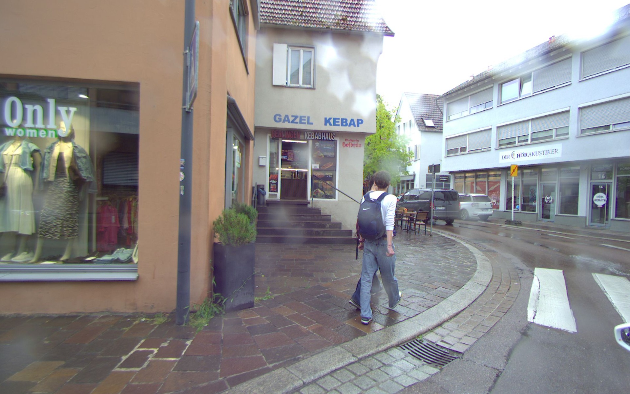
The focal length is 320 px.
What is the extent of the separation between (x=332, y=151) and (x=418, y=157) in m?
21.4

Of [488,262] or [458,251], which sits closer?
[488,262]

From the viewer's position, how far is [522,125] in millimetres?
19499

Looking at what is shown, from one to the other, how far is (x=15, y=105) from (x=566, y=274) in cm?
947

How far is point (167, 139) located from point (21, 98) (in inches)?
76.3

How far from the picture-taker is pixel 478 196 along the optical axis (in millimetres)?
19952

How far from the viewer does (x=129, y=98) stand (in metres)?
3.69

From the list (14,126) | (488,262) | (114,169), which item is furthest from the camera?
(114,169)

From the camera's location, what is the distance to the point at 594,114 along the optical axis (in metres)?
15.8

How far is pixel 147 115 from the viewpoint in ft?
12.4

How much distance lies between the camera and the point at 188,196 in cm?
389

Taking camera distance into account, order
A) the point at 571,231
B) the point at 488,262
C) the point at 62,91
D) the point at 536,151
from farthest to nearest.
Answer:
the point at 536,151 > the point at 571,231 > the point at 488,262 > the point at 62,91

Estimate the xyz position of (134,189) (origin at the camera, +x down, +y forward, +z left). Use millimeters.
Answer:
(-110, 3746, 2125)

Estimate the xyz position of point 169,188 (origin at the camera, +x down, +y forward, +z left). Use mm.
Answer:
(-129, 3854, 1771)

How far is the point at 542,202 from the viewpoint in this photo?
2145 centimetres

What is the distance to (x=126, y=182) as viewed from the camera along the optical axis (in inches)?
147

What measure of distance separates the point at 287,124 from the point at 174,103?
7.12m

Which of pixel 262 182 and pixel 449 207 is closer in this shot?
pixel 262 182

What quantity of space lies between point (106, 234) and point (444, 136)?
84.3 feet

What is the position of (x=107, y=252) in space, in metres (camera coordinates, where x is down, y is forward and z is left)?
(0.84, 5.32, 3.45)

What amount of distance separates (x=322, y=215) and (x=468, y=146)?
18.2 meters

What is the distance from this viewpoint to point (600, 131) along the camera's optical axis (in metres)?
15.4

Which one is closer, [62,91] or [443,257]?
[62,91]
